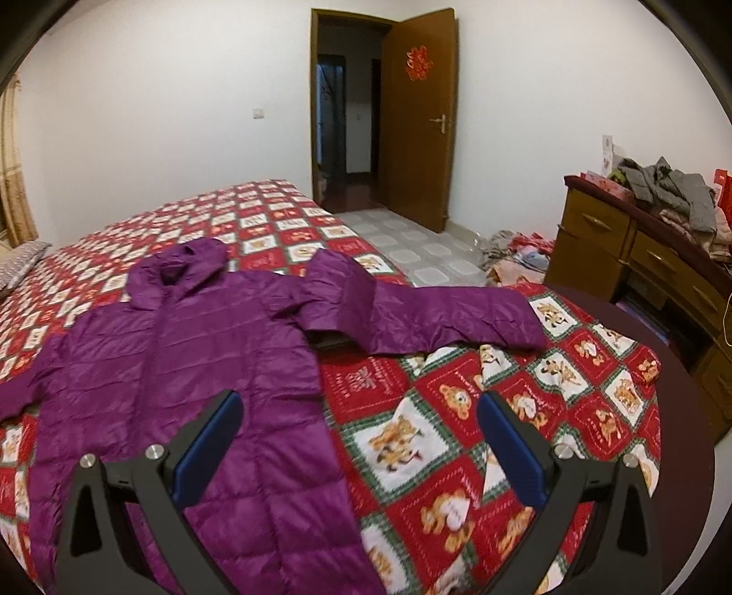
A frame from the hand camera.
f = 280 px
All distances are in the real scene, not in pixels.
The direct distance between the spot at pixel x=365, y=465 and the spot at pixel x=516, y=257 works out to 149.6cm.
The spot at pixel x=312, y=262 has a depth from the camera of 35.2cm.
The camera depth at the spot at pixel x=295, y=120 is 188.1cm.
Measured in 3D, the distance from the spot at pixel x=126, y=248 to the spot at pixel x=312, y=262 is 86.0cm.
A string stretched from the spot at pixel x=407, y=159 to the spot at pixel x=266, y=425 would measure 257.2cm.
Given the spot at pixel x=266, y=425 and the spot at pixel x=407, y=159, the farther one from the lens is the spot at pixel x=407, y=159.
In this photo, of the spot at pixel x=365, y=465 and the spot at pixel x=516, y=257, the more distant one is the spot at pixel x=516, y=257.
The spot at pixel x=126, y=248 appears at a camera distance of 71.6cm.
